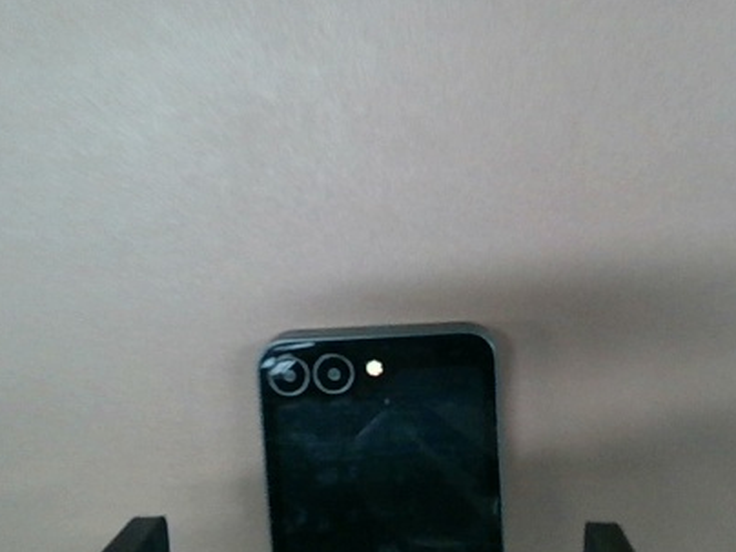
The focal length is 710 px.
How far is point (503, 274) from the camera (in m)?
0.221
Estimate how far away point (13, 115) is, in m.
0.215
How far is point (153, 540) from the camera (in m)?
0.142
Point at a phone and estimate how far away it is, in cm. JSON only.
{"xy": [378, 412], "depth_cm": 20.8}
